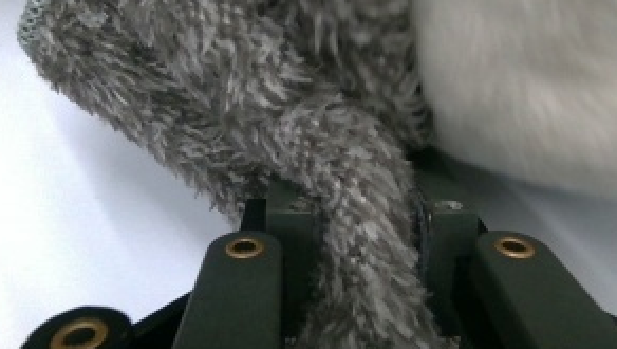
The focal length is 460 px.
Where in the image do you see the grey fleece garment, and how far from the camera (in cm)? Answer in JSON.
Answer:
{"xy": [290, 85], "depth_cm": 8.6}

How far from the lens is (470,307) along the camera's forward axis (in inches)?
2.94

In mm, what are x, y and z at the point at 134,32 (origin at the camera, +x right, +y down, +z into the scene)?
(-36, -30, 94)

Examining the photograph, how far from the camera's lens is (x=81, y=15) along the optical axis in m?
0.094

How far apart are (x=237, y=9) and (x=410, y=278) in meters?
0.058

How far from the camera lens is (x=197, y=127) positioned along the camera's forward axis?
0.097 metres

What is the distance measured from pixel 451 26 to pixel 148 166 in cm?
10.0

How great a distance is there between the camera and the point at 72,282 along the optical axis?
0.138 metres

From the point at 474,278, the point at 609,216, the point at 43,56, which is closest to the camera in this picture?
the point at 474,278

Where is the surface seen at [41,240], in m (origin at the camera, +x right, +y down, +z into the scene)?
(-0.082, 0.020, 0.143)

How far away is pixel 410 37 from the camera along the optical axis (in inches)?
3.37

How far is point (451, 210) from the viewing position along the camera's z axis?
0.249 ft

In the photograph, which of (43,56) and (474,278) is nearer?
(474,278)

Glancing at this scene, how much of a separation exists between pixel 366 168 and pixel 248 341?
0.038 metres

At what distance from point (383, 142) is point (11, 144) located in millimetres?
133

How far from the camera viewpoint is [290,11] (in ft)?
0.281

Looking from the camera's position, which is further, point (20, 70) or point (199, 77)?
point (20, 70)

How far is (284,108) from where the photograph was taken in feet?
0.285
